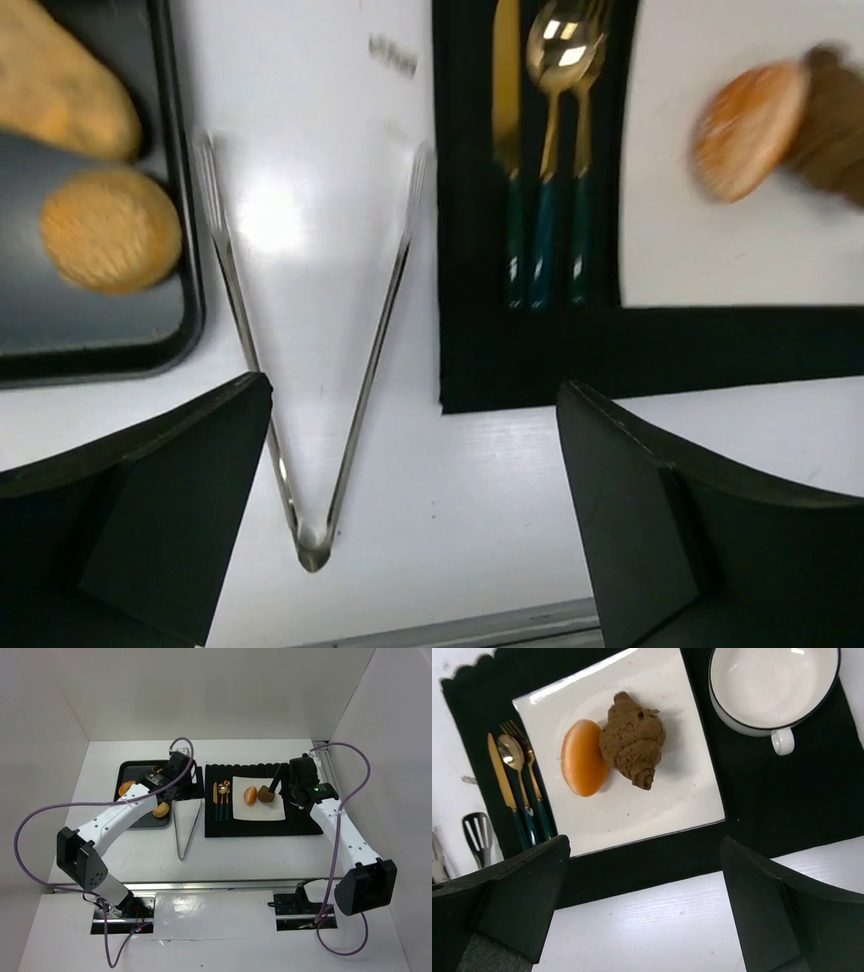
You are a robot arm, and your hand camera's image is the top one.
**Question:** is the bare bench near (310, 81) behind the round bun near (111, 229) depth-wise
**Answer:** Yes

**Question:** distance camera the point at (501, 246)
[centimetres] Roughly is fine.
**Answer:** Around 33 cm

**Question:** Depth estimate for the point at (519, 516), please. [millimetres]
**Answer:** Around 382 mm

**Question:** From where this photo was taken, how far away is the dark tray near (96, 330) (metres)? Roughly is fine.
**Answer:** Around 0.30 m

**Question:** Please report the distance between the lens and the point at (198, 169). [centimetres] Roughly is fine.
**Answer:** Around 30 cm

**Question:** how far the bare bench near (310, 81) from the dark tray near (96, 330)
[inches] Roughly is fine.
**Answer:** Around 7 in

